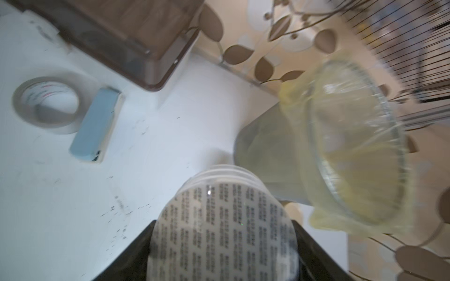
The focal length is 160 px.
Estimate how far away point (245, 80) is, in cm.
54.8
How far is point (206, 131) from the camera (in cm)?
44.8
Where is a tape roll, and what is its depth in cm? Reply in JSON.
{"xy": [47, 102], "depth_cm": 31.9}
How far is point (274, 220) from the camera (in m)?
0.073
